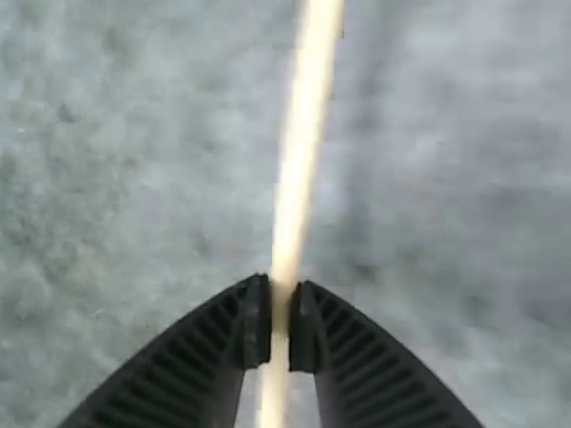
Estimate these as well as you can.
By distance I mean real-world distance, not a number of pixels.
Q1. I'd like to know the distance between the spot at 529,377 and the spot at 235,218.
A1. 8.9 centimeters

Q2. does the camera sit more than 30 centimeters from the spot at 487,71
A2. No

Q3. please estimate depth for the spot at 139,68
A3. 12.9 centimeters

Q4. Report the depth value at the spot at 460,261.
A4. 14.2 centimeters

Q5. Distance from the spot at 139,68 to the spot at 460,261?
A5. 8.8 centimeters

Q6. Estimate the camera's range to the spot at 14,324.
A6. 15.4 centimeters

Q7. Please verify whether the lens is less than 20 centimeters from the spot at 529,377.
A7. Yes

